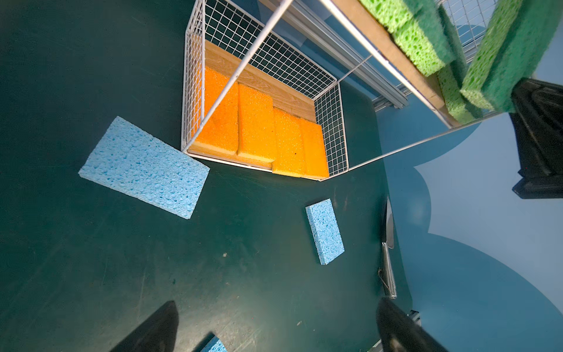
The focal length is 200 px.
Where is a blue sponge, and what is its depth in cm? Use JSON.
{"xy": [133, 164], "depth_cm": 23.0}
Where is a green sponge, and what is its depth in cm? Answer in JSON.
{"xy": [464, 111], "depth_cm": 21.2}
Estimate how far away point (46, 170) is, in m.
0.196
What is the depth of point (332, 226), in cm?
43.4
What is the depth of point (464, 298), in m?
0.570
